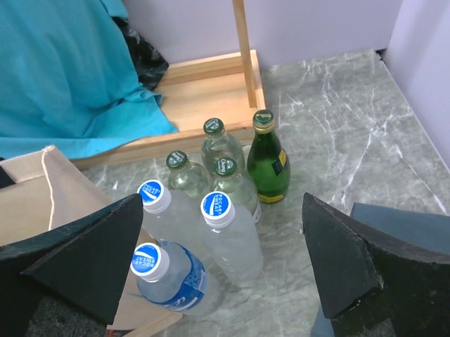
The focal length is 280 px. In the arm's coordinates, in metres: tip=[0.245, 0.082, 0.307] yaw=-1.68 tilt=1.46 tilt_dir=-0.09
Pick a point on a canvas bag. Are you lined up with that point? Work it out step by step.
Canvas bag: at (52, 194)
Spot straight below the gripper: (264, 292)
Gap right in the image: about -0.160 m
Gap up in the image: about 0.042 m
Image right, in the arm's axes = (cos(yaw), sin(yaw)) = (cos(-1.68), sin(-1.68)) = (-0.109, -0.994)
Image up, in the arm's axes = (-sin(yaw), cos(yaw)) = (0.994, -0.109)
Move = gap right * image right + gap up * image up = -0.160 * (-0.109, -0.994) + 0.042 * (0.994, -0.109) = (0.059, 0.154) m
Target = tip + move = (0.245, 0.082) + (0.059, 0.154) = (0.304, 0.236) m
Length of the move = sqrt(0.059^2 + 0.154^2) = 0.165 m
Lined up (within 0.02 m)? 0.165 >= 0.02, so no
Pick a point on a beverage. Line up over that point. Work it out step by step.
Beverage: at (268, 161)
Spot straight below the gripper: (264, 292)
Gap right in the image: about 0.023 m
Gap up in the image: about 0.149 m
Image right, in the arm's axes = (cos(yaw), sin(yaw)) = (cos(-1.68), sin(-1.68)) = (-0.109, -0.994)
Image up, in the arm's axes = (-sin(yaw), cos(yaw)) = (0.994, -0.109)
Move = gap right * image right + gap up * image up = 0.023 * (-0.109, -0.994) + 0.149 * (0.994, -0.109) = (0.146, -0.039) m
Target = tip + move = (0.245, 0.082) + (0.146, -0.039) = (0.391, 0.043) m
Length of the move = sqrt(0.146^2 + (-0.039)^2) = 0.151 m
Already lined up (within 0.02 m)? 0.151 >= 0.02, so no
